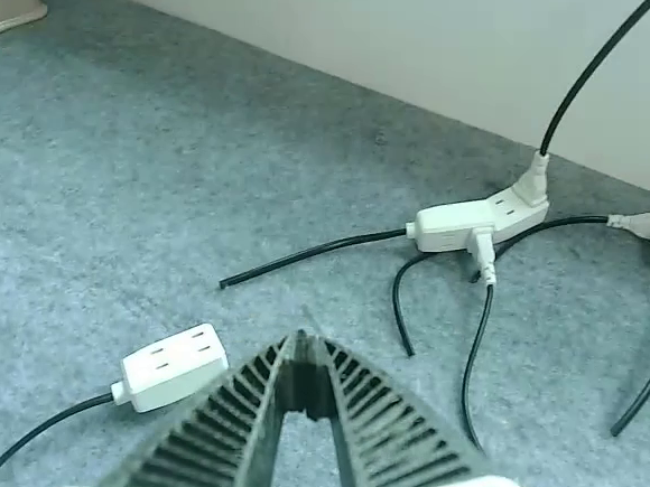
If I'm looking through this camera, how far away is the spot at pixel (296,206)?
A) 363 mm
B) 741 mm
A) 363 mm
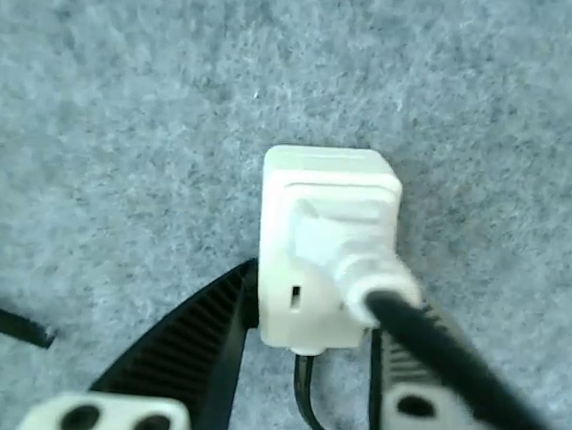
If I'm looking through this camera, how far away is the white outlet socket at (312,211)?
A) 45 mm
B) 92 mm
B) 92 mm
